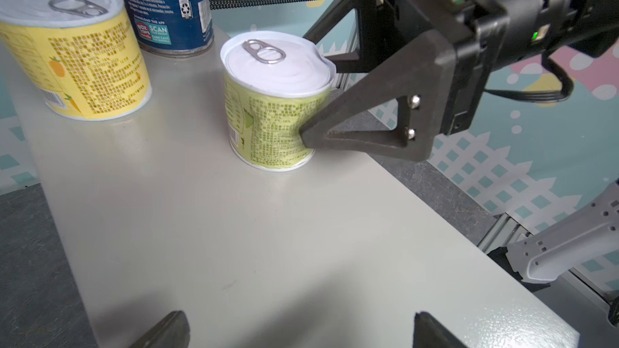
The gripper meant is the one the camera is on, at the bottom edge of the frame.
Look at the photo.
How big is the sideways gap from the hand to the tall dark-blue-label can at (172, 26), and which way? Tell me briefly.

Probably 0.118 m left.

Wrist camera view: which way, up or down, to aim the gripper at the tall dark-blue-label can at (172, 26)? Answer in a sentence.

I'd say up.

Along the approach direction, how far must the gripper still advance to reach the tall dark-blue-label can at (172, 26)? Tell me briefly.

Something like 0.205 m.

